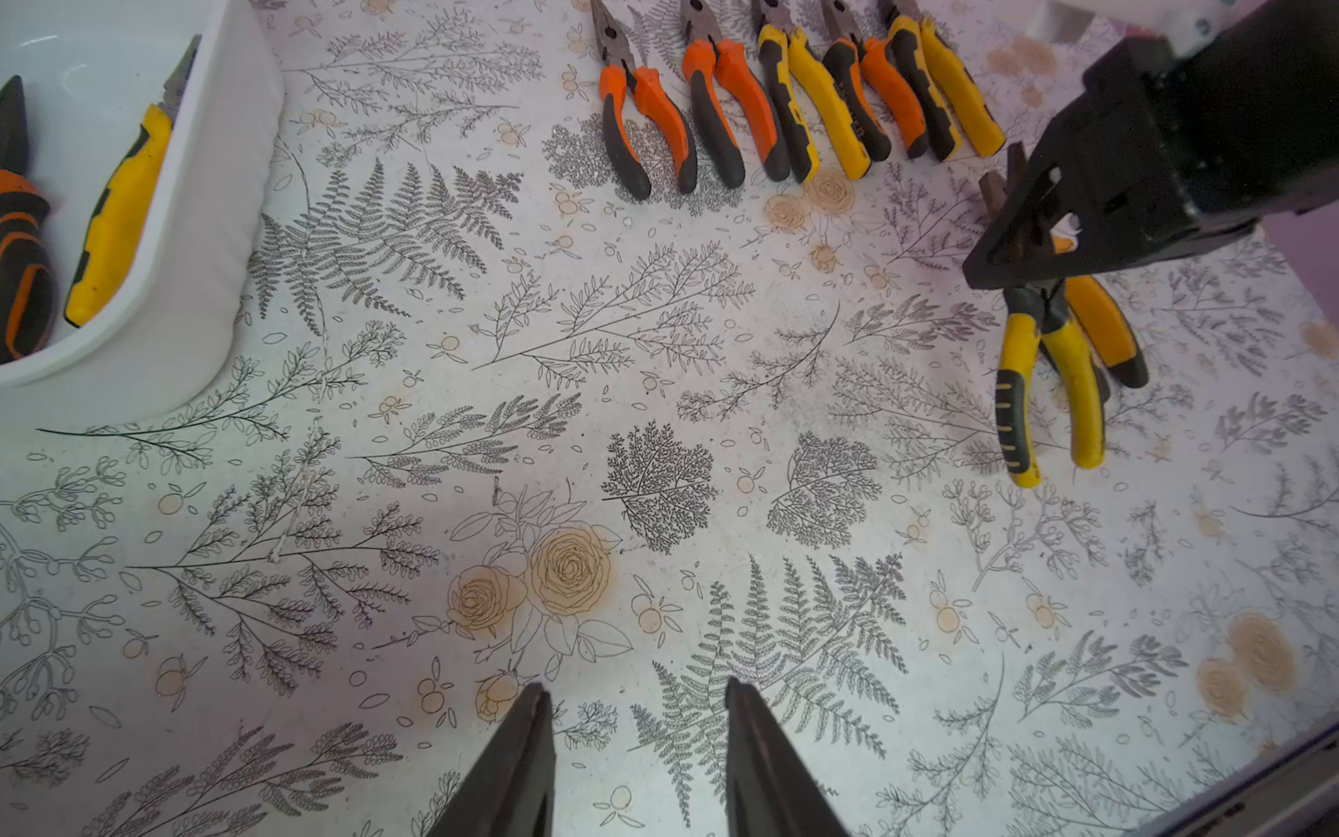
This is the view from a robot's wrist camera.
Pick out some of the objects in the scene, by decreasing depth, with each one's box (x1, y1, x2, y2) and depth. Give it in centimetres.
orange black pliers: [822, 0, 928, 161], 32.3 cm
orange black pliers: [681, 0, 791, 188], 30.2 cm
orange black pliers: [591, 0, 697, 200], 28.3 cm

